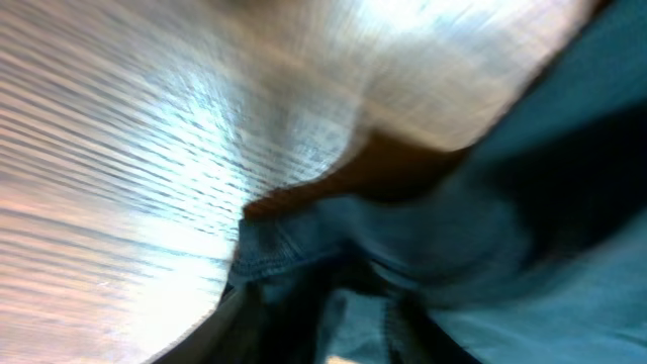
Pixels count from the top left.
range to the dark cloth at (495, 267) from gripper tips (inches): 2
